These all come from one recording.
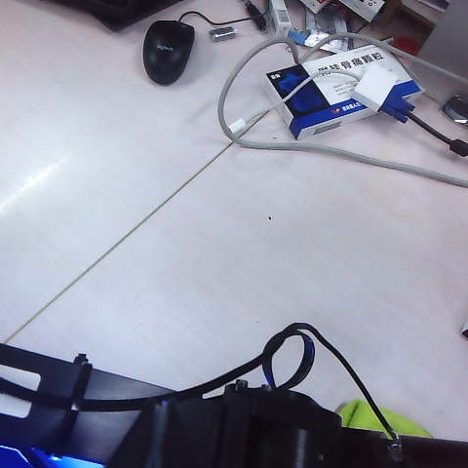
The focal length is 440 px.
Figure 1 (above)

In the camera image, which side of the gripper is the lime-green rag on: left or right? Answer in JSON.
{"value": "right"}
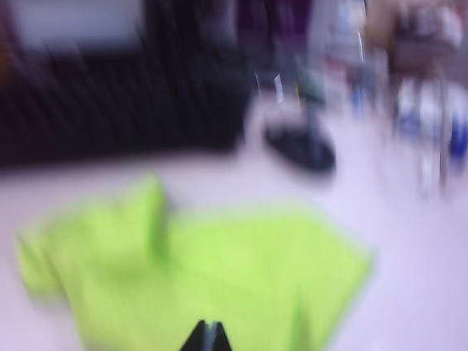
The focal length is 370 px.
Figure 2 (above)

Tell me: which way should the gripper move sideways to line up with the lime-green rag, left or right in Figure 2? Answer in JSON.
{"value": "left"}
